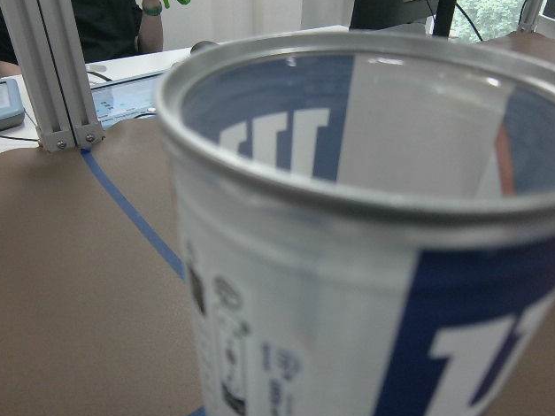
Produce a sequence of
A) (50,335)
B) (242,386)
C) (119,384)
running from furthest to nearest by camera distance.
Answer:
(50,335)
(119,384)
(242,386)

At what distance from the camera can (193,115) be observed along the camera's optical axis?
12.7 centimetres

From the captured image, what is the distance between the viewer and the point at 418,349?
10.2 centimetres

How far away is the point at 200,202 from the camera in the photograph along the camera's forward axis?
0.316 feet

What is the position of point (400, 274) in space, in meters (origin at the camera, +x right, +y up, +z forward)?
(0.027, -0.015, 0.091)

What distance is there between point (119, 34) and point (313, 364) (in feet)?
4.755

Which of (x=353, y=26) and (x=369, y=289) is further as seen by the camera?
(x=353, y=26)

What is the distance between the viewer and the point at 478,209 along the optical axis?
0.285 ft

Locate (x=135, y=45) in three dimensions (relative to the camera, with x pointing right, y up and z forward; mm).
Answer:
(-477, 547, 1383)

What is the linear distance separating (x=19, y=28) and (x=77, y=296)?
0.283 meters

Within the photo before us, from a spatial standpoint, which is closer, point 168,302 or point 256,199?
point 256,199

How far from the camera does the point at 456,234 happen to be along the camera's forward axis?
0.289 ft

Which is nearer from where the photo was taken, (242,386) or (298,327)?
(298,327)

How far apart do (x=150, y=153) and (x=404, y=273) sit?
0.444m

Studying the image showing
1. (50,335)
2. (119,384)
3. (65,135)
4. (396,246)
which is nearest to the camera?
(396,246)

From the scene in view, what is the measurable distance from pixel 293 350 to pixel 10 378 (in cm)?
23.1

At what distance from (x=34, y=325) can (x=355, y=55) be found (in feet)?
0.890

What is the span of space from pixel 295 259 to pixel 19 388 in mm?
239

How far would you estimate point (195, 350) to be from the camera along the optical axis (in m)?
0.270

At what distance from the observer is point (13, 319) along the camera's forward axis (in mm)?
286

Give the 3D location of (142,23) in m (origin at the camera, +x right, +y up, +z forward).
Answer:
(-0.436, 0.599, 1.332)

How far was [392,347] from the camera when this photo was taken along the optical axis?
100mm

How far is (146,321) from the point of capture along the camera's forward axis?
28.9cm
